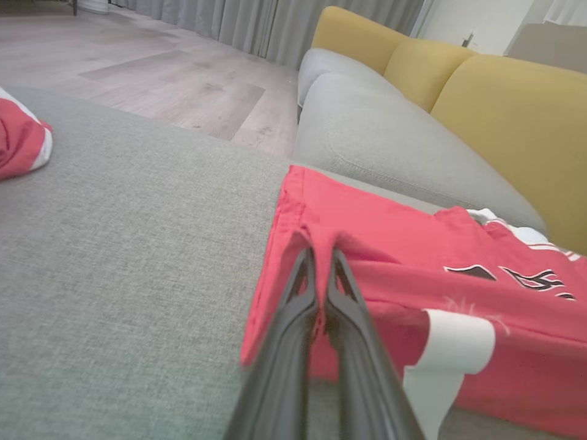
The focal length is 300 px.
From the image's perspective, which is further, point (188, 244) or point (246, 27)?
point (246, 27)

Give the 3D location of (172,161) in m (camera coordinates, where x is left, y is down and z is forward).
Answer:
(0.102, -0.049, 0.266)

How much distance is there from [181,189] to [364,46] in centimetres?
268.6

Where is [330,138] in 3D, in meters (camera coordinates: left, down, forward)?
(-0.078, -0.168, 0.622)

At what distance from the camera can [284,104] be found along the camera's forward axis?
6.677 ft

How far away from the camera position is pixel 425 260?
0.239 meters

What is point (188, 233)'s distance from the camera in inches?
7.65

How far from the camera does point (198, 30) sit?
3.218 metres

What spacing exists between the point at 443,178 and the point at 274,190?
442 mm

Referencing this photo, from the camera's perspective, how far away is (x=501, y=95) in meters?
0.983

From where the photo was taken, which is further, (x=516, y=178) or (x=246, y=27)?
(x=246, y=27)

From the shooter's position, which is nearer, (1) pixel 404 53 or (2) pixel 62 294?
(2) pixel 62 294

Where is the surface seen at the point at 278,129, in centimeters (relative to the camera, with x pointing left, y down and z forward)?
(7.4, -47.3, 160.0)

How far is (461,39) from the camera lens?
6.484 feet

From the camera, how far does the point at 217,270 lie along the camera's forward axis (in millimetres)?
176

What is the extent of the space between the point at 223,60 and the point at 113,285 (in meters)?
2.768

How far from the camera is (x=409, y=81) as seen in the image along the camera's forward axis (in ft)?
6.000

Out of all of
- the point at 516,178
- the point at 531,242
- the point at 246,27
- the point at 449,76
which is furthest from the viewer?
the point at 246,27

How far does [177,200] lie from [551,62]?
1672 mm

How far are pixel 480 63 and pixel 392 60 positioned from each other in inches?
50.27

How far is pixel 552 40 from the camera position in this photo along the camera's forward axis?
1213mm

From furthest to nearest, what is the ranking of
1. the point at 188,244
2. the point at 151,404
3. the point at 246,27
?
the point at 246,27, the point at 188,244, the point at 151,404

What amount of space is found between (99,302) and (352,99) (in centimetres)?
89.0
